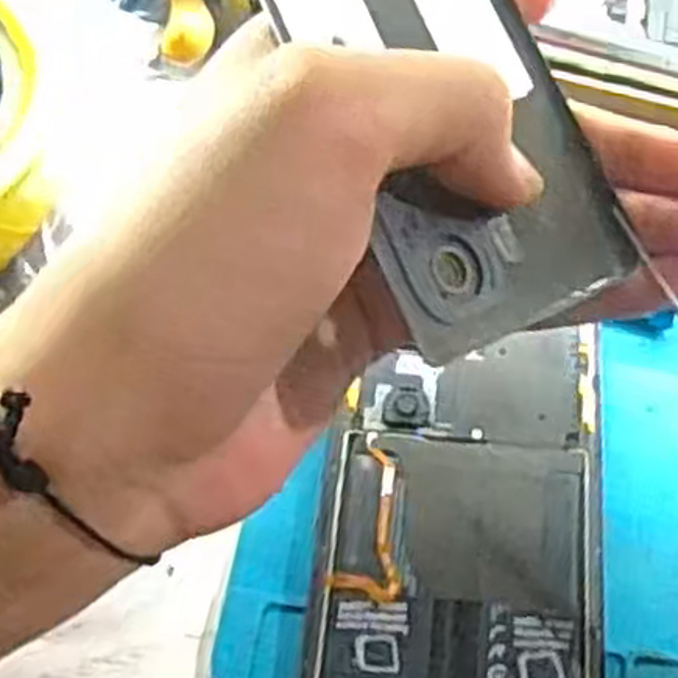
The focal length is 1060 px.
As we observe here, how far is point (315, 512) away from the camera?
28.8 centimetres

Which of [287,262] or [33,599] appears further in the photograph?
[33,599]

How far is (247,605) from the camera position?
28.3 cm

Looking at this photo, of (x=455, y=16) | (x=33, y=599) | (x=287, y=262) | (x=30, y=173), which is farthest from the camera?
(x=30, y=173)

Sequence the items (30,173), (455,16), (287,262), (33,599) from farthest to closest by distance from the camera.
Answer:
(30,173)
(455,16)
(33,599)
(287,262)

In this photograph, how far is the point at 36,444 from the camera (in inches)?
7.21

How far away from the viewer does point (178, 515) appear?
210mm

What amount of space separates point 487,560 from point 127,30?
18.2cm

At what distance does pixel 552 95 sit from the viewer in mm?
239

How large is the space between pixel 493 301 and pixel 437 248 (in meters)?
0.016

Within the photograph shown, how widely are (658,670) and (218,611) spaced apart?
0.111 metres

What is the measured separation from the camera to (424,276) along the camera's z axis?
0.206 meters

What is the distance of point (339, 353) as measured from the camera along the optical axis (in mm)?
236

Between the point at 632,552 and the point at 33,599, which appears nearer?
the point at 33,599

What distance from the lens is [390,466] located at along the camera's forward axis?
0.287 m

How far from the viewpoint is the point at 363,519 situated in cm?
28.2

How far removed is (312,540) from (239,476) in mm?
78

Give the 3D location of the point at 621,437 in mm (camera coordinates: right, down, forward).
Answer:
(79, 27, 296)

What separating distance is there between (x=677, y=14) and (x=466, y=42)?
0.121 metres

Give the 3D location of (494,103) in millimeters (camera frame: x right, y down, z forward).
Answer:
(29, -44, 192)

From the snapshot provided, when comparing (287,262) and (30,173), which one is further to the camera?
(30,173)

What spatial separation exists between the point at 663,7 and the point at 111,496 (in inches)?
9.06

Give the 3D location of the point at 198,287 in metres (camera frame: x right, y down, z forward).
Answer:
(-0.022, -0.009, 0.177)
